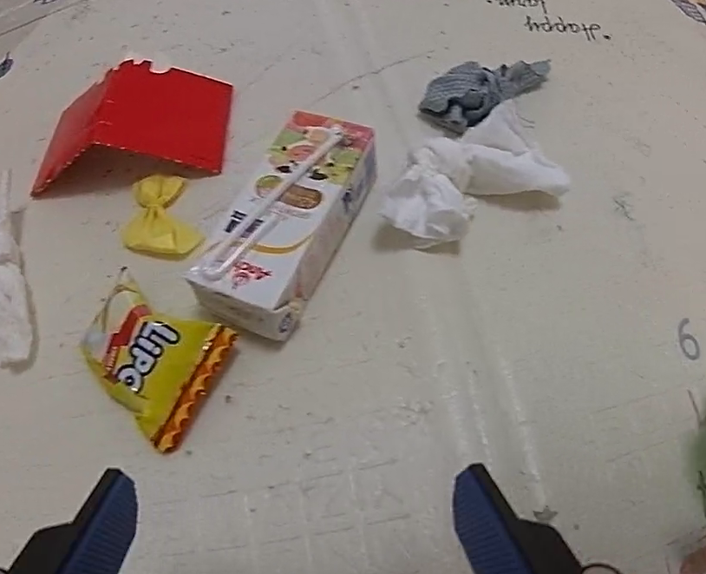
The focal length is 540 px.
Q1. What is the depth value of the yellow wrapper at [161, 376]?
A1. Roughly 232 mm.

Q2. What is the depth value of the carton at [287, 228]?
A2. Roughly 250 mm.

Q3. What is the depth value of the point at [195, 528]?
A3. Roughly 213 mm.

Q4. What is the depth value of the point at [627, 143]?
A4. Roughly 339 mm.

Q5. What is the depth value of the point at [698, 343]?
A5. Roughly 260 mm.

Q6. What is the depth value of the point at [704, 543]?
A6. Roughly 203 mm.

